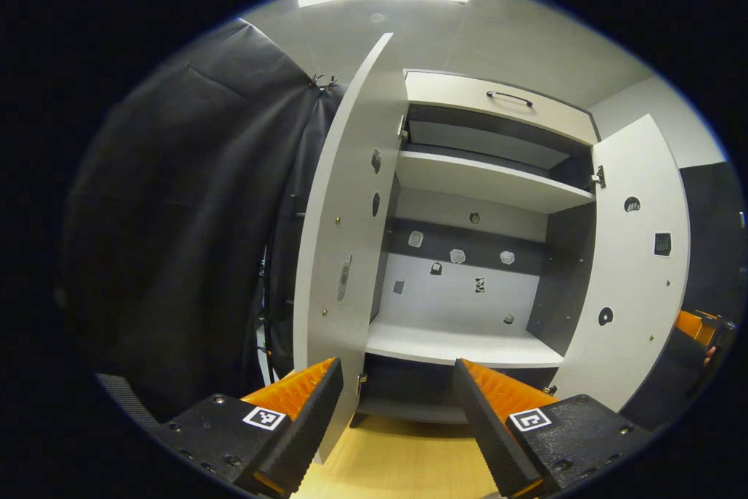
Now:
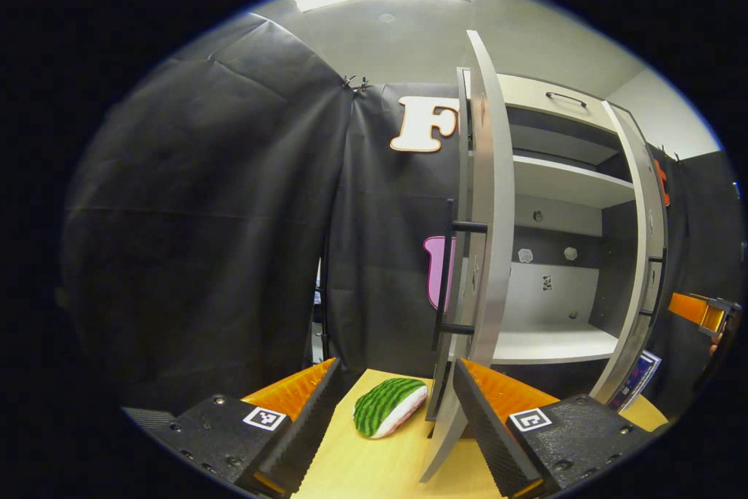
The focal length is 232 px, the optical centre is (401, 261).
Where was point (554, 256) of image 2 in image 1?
[489, 259]
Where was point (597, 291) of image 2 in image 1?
[536, 297]
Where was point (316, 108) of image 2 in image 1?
[277, 106]
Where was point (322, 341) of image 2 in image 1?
[263, 326]
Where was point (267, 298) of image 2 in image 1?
[211, 279]
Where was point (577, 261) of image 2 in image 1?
[514, 265]
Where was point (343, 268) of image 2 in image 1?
[285, 257]
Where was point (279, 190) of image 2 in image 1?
[229, 182]
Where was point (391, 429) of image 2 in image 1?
hidden
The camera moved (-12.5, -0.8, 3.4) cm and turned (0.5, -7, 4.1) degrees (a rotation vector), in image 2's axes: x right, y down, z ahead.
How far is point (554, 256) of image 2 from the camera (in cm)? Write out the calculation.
Match in image 1: (489, 259)
Lens distortion: too large to triangulate
Estimated depth: about 61.1 cm
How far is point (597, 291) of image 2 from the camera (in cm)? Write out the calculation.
Match in image 1: (536, 297)
Lens distortion: too large to triangulate
Estimated depth: about 56.1 cm
